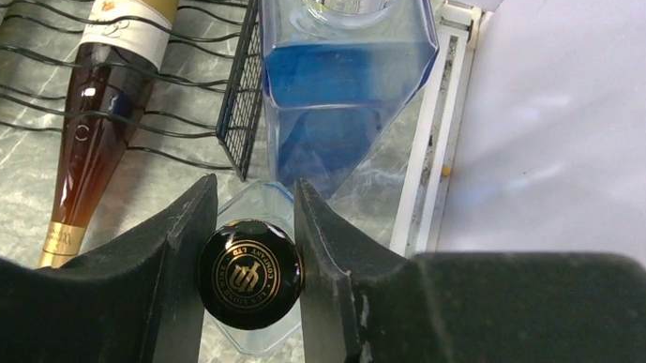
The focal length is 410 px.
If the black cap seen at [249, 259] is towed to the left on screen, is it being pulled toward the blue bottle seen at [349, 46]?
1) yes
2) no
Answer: 2)
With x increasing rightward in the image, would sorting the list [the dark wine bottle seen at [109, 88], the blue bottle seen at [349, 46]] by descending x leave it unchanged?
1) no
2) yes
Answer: 1)
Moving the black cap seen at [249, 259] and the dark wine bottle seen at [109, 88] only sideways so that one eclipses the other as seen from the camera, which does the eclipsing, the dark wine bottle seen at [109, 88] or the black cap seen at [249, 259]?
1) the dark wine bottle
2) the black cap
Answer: 2)
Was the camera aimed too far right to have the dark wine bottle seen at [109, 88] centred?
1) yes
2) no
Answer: 1)
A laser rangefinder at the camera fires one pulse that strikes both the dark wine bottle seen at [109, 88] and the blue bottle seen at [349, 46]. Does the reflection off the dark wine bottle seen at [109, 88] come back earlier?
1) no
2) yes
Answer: 1)
